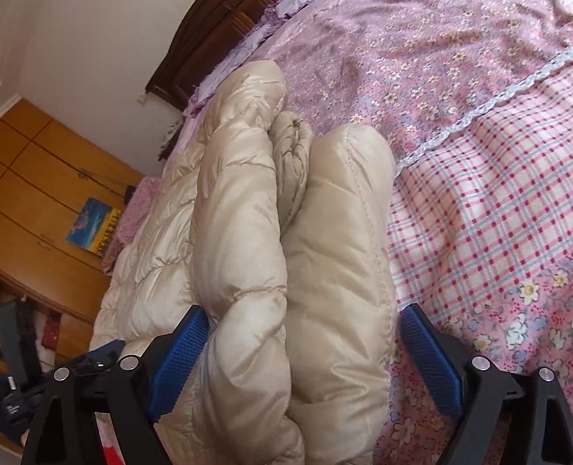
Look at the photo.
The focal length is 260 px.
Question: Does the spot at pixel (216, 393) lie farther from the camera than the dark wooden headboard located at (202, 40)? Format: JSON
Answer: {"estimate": false}

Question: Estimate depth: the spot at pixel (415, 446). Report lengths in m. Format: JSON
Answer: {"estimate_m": 0.068}

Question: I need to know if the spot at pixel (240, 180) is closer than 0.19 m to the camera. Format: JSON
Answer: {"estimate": true}

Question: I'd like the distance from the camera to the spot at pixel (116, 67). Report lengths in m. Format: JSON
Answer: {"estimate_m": 1.525}

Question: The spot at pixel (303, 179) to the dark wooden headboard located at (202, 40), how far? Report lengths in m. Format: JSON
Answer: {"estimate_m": 2.027}

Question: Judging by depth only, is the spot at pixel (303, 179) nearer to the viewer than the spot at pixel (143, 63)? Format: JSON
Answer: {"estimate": true}

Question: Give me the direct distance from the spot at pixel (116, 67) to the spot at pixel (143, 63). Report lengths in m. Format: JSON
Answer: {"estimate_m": 0.266}

